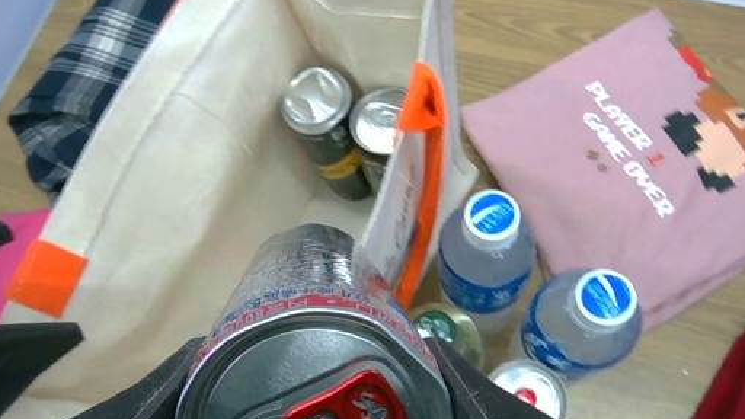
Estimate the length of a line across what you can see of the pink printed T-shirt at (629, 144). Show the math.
Actual size ~ 24.7 cm
Edge pixels: (574, 53), (715, 287)
Size in pixels = sqrt((715 - 574)**2 + (287 - 53)**2) = 273 px
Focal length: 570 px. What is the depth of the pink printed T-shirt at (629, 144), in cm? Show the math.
Depth = focal length * actual size / size in pixels = 570 * 24.7 / 273 = 51.6 cm
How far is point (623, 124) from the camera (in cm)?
50.4
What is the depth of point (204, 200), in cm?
40.3
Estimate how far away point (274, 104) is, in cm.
43.0
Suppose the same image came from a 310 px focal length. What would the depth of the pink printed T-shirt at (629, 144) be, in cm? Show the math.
Depth = focal length * actual size / size in pixels = 310 * 24.7 / 273 = 28.0 cm
